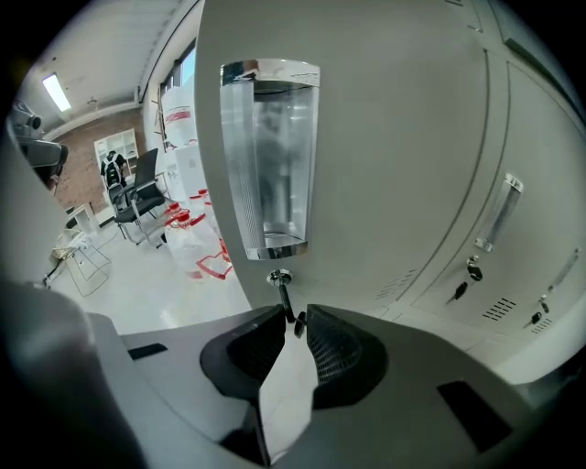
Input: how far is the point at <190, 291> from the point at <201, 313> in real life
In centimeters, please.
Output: Around 18.1 centimeters.
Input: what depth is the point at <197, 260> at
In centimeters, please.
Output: Looks like 58.7 centimeters.
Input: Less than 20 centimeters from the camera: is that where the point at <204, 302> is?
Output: Nope.
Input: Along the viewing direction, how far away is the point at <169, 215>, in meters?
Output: 0.703 meters or so.
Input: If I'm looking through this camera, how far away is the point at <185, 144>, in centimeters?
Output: The point at <185, 144> sits about 81.9 centimeters away.
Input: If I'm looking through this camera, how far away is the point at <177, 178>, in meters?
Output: I'd estimate 0.859 meters.
